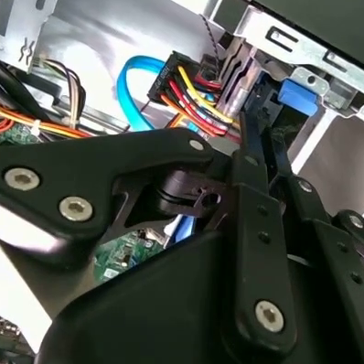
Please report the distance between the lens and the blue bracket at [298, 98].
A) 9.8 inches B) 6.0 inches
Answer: B
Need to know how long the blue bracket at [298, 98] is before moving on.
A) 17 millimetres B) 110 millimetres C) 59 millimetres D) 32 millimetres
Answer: A
